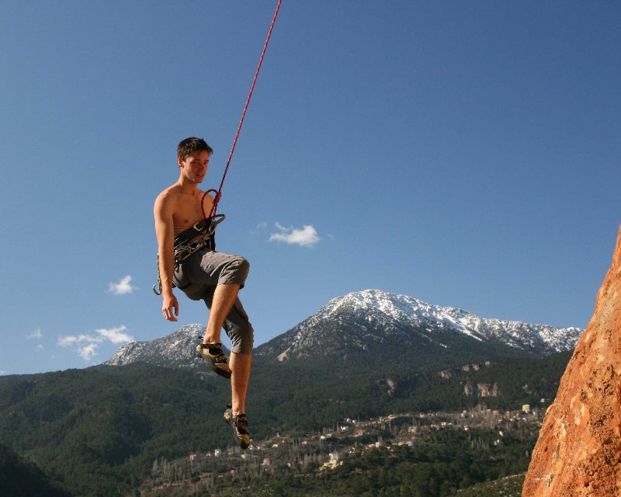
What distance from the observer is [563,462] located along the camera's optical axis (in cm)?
418

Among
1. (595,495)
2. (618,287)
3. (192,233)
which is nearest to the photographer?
(595,495)

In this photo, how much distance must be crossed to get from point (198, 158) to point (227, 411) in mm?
2472

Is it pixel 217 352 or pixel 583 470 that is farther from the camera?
pixel 217 352

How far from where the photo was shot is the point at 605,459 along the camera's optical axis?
374 cm

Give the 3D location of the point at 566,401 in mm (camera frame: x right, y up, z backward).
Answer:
(2056, -1233, -4641)

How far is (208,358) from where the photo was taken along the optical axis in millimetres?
4879

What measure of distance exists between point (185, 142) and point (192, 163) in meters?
0.26

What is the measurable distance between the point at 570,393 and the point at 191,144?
158 inches

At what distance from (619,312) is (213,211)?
3677mm

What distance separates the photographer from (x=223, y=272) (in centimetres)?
516

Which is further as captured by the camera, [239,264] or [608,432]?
[239,264]

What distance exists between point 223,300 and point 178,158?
63.0 inches

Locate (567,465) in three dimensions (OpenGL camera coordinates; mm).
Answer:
(1811, -1532, -4074)

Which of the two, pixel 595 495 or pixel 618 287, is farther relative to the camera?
pixel 618 287

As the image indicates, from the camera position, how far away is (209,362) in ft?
16.1

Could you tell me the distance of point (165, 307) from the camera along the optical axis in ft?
17.1

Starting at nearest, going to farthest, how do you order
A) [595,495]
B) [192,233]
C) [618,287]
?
[595,495]
[618,287]
[192,233]

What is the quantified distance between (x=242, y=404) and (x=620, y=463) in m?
3.21

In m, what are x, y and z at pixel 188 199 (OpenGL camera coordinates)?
(-1.19, 0.47, -5.64)

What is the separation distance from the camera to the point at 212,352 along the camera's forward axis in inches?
193

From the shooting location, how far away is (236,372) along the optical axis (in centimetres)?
558

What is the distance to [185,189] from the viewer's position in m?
5.65
